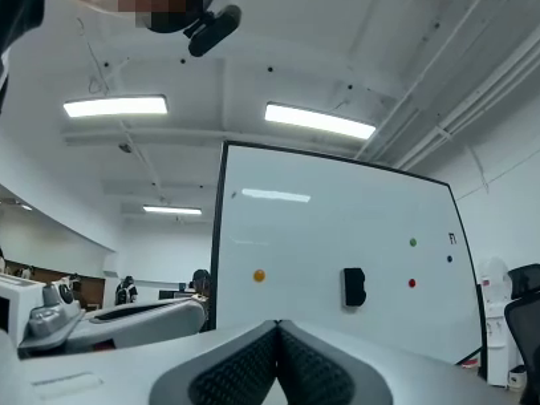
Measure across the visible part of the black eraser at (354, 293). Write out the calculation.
True size ≈ 11.5 cm
Opposite edges: (353, 268), (355, 307)
Apparent size = √((355 − 353)² + (307 − 268)²) = 39 px
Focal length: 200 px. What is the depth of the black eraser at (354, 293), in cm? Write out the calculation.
Depth = focal length × true size / apparent size = 200 × 11.5 / 39 = 59.0 cm
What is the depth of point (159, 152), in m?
3.44
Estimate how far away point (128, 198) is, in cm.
481.3
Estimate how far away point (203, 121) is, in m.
3.04
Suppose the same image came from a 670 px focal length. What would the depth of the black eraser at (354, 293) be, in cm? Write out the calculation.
Depth = focal length × true size / apparent size = 670 × 11.5 / 39 = 197.6 cm
